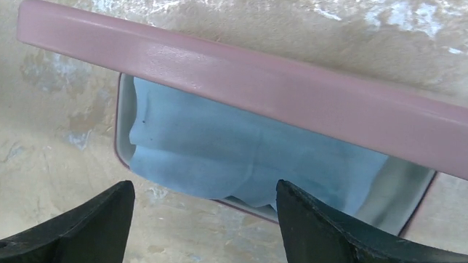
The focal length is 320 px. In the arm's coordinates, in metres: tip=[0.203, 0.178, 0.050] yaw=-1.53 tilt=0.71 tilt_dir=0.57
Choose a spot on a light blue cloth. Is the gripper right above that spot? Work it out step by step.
Light blue cloth: at (218, 152)
Going straight down, the gripper lands at: (227, 183)
Error right in the picture ~ -0.005 m
Error up in the picture ~ 0.017 m
Picture right, in the arm's axes = (cos(yaw), sin(yaw)) = (cos(-1.53), sin(-1.53)) = (0.041, -0.999)
Picture up, in the arm's axes = (-sin(yaw), cos(yaw)) = (0.999, 0.041)
Move = error right * picture right + error up * picture up = -0.005 * (0.041, -0.999) + 0.017 * (0.999, 0.041) = (0.017, 0.006) m
Goal = tip + move = (0.203, 0.178) + (0.017, 0.006) = (0.220, 0.184) m
Length of the move = sqrt(0.017**2 + 0.006**2) = 0.018 m
Lined up (within 0.02 m)? 0.018 < 0.02, so yes
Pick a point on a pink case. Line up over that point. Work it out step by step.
Pink case: at (434, 134)
Going straight down, the gripper lands at: (227, 183)
Error right in the picture ~ 0.077 m
Error up in the picture ~ 0.046 m
Picture right, in the arm's axes = (cos(yaw), sin(yaw)) = (cos(-1.53), sin(-1.53)) = (0.041, -0.999)
Picture up, in the arm's axes = (-sin(yaw), cos(yaw)) = (0.999, 0.041)
Move = error right * picture right + error up * picture up = 0.077 * (0.041, -0.999) + 0.046 * (0.999, 0.041) = (0.049, -0.075) m
Goal = tip + move = (0.203, 0.178) + (0.049, -0.075) = (0.252, 0.103) m
Length of the move = sqrt(0.049**2 + (-0.075)**2) = 0.090 m
Lined up before the move (within 0.02 m)? 0.090 >= 0.02, so no
